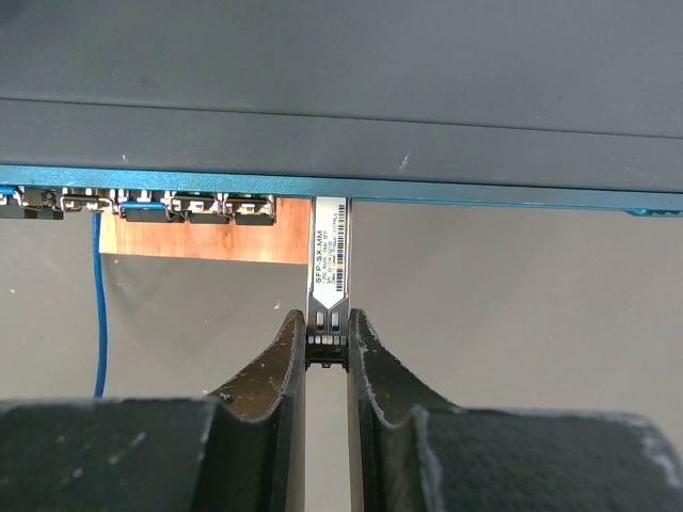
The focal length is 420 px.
Operator: between pixel <313, 442> and pixel <291, 184> which is further from camera
Robot: pixel <313, 442>
Operator: how far between pixel <206, 104> and pixel <285, 255>
In inches, please. Just the number.
Robot: 11.7
Operator: From where this photo was taken, how far away is pixel <285, 255>, in inches? Just the number.
Robot: 15.8
Operator: Verify: pixel <286, 134> has smaller depth from the camera than pixel <423, 240>.
Robot: yes
Operator: how far away is pixel <206, 104> from the camera in this shot
In inches, please. Just the number.
Robot: 4.2
Operator: pixel <142, 355> further than 8.7 in from cam
Robot: yes
Operator: What is the distance between pixel <313, 442> and pixel <291, 184>, measured point to point, in inches? Just the number.
Robot: 14.4
